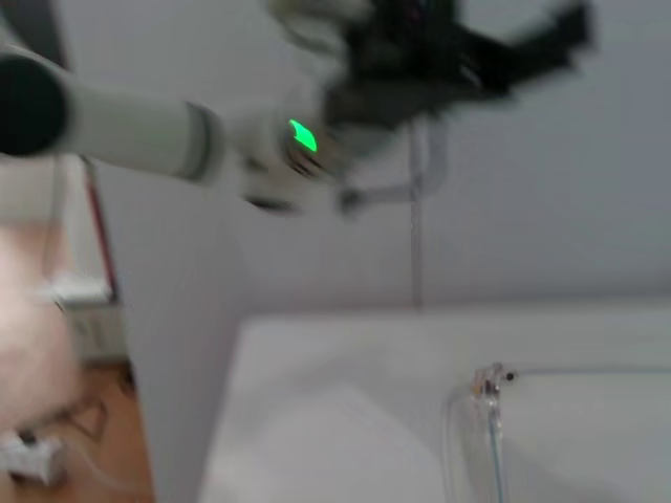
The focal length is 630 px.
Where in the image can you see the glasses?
[490,419]

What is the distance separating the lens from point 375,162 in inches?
30.35

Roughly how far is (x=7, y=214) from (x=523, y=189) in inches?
142.65

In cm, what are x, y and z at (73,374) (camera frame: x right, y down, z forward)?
(-90.2, 40.8, 215.2)

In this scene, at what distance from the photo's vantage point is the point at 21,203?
146.55 inches

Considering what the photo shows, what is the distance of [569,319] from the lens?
83.9cm

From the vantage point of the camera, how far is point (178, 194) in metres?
0.793

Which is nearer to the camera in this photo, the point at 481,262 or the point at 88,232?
the point at 481,262

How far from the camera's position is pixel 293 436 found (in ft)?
1.927

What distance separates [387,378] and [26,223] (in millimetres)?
3545

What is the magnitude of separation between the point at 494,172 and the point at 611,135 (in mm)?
140

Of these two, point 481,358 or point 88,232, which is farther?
point 88,232

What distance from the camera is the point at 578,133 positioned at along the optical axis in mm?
754

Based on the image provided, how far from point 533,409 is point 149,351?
1.682ft

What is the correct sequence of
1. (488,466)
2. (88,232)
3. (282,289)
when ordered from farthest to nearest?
(88,232) → (282,289) → (488,466)

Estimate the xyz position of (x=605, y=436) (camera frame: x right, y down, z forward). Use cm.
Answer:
(24.4, 17.0, 59.6)

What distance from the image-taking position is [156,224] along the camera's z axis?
0.809 metres

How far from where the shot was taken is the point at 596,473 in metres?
0.546
